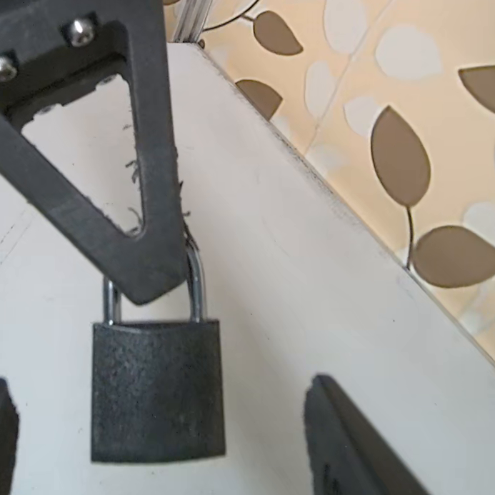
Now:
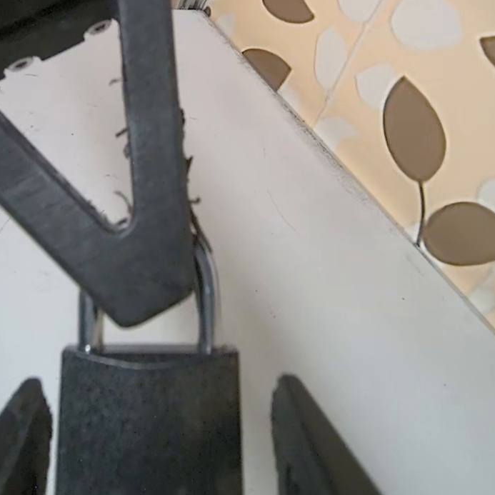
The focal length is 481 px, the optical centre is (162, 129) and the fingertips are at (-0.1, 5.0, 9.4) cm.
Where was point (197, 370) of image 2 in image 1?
[191, 333]
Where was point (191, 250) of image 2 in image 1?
[184, 249]
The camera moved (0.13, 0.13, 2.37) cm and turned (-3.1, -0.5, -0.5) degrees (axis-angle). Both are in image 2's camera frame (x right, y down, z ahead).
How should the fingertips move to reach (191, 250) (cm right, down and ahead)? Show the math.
Same point in image 1: (184, 249)
Lens distortion: small, but non-square pixels can throw off triangulation
Depth ≈ 8.4 cm
Right of the camera = (x - centre x) × depth / focal length = (191 - 162) × 8.4 / 481 = 0.5 cm
Down from the camera = (y - centre y) × depth / focal length = (250 - 129) × 8.4 / 481 = 2.1 cm
Offset = (right, down, depth) - fingertips = (0.5, 2.1, 8.4) - (-0.1, 5.0, 9.4) = (0.6, -2.9, -1.0) cm
If I closed now, would that point be between the fingertips? no
